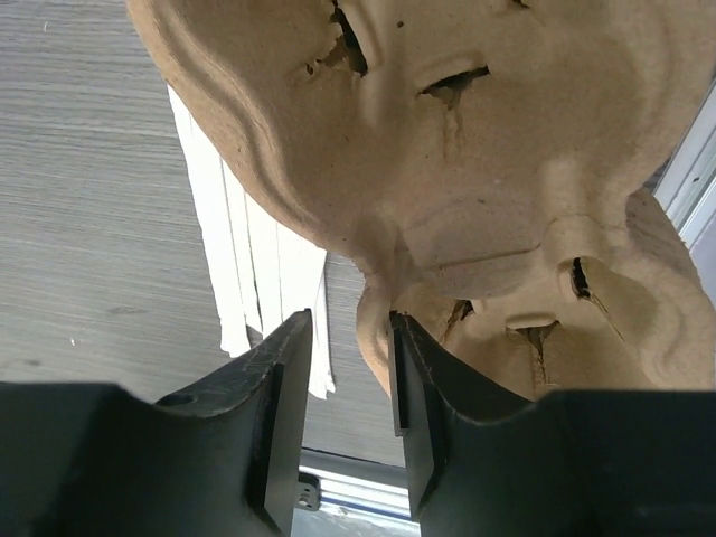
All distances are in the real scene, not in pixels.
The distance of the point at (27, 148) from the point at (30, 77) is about 4.4 cm.
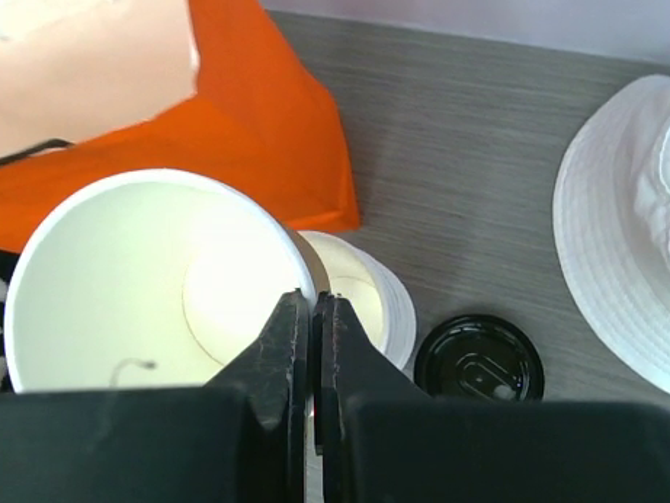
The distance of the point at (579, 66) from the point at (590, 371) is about 23.3 cm.
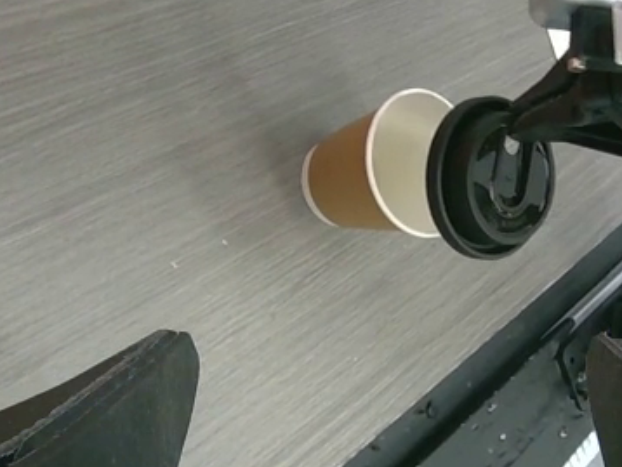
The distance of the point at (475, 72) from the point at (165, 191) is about 28.9 cm.
